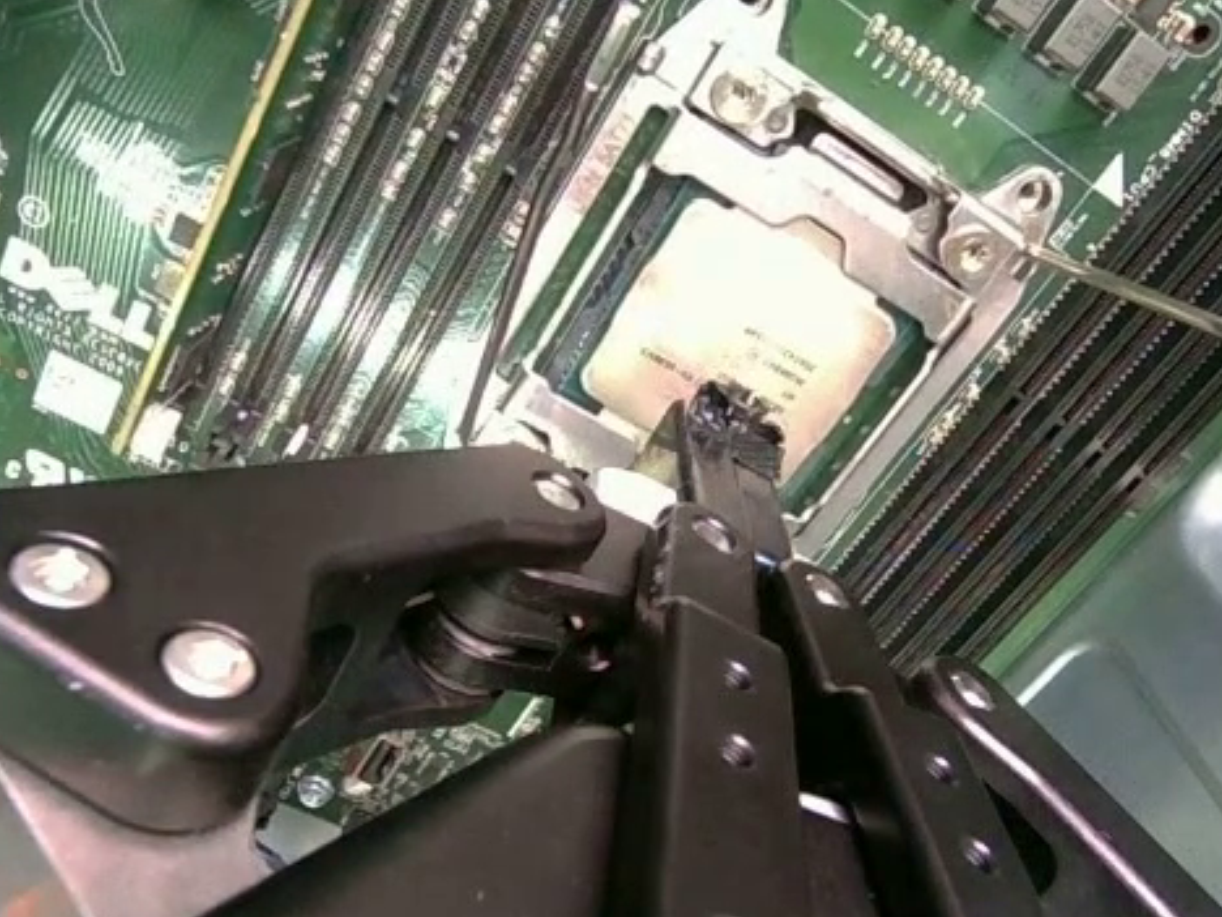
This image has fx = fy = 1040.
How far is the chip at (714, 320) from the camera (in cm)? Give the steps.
Actual span ≈ 4.3 cm
Endpoints: (641, 271), (847, 409)
Apparent span = √((847 − 641)² + (409 − 271)²) = 248 px
Depth = focal length × actual span ÷ apparent span = 1040 × 4.3 ÷ 248 = 18.0 cm
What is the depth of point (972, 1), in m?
0.154
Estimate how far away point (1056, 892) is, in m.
0.104
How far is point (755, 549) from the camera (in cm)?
13.3
